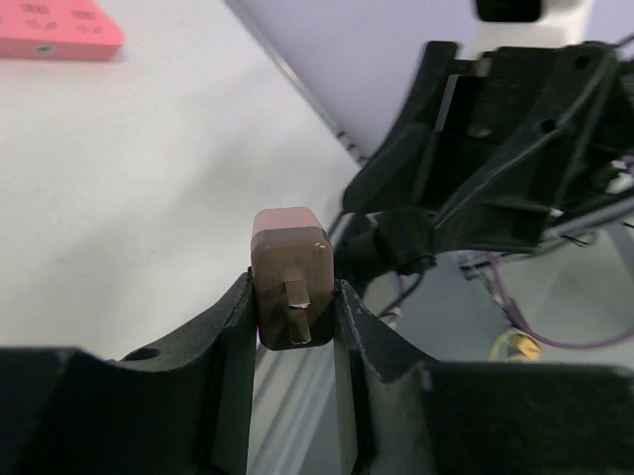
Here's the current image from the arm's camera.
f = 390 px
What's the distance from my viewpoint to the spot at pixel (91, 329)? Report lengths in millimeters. 297 millimeters or so.
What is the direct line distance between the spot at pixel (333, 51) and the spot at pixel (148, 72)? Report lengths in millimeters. About 344 millimeters.
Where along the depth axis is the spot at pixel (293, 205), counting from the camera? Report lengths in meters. I'd estimate 0.521 meters.
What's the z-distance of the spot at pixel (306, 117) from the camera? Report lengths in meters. About 0.632 meters.
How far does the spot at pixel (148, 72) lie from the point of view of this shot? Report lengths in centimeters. 43.9 centimeters.
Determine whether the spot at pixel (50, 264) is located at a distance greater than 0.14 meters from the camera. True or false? True
